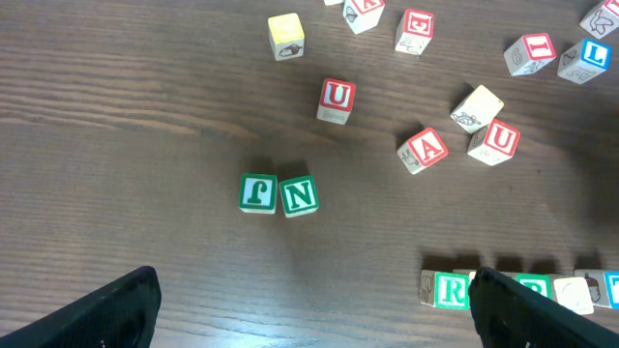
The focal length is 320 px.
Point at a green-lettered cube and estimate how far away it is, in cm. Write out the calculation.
Pixel: (258, 184)
Edge pixels: (257, 213), (259, 174)
Span in pixels = sqrt((259 - 257)^2 + (213 - 174)^2) = 39 px
Actual span ≈ 3.3 cm
Distance = focal length * actual span / span in pixels = 320 * 3.3 / 39 = 27.1 cm
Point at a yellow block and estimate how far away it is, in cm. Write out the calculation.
Pixel: (284, 24)
Edge pixels: (271, 31), (300, 25)
Span in pixels = sqrt((300 - 271)^2 + (31 - 25)^2) = 30 px
Actual span ≈ 2.9 cm
Distance = focal length * actual span / span in pixels = 320 * 2.9 / 30 = 30.9 cm
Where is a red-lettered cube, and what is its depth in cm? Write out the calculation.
Pixel: (422, 151)
Edge pixels: (403, 163), (440, 139)
Span in pixels = sqrt((440 - 403)^2 + (163 - 139)^2) = 44 px
Actual span ≈ 4.1 cm
Distance = focal length * actual span / span in pixels = 320 * 4.1 / 44 = 29.8 cm
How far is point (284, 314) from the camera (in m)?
0.274
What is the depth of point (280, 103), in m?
0.318
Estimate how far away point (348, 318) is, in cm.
27.7
